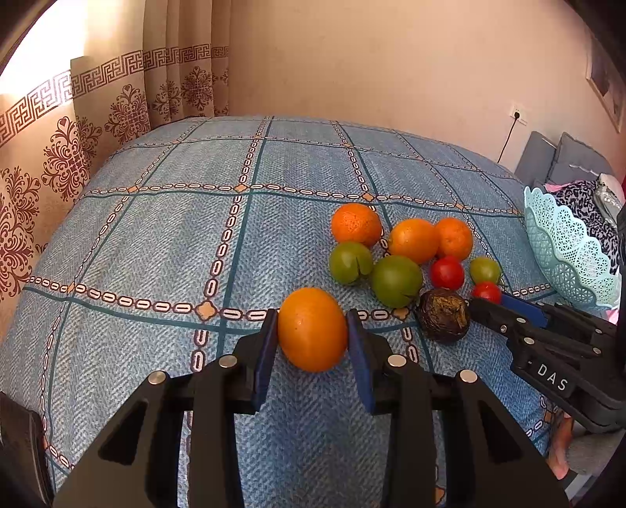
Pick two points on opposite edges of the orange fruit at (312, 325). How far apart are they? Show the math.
Physical span ≈ 4.3 cm
Edge pixels: (312, 287), (312, 372)
Span in pixels = 372 - 287 = 85 px
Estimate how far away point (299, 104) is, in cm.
93.3
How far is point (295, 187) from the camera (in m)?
0.23
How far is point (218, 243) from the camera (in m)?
0.17
